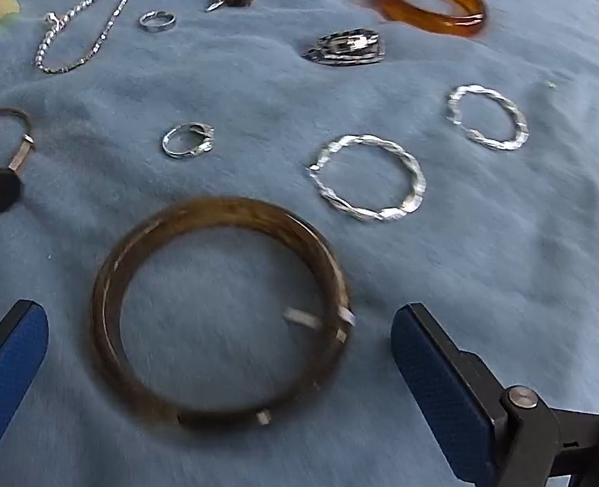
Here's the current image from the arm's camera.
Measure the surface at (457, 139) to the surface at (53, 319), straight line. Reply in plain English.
The distance is about 6.5 inches.
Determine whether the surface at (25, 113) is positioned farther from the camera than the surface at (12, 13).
no
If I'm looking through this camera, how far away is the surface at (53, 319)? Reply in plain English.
Maybe 4.5 inches.
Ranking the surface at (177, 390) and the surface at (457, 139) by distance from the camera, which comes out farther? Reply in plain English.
The surface at (457, 139) lies farther out.
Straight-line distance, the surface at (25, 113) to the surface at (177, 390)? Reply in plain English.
5.7 inches or so.
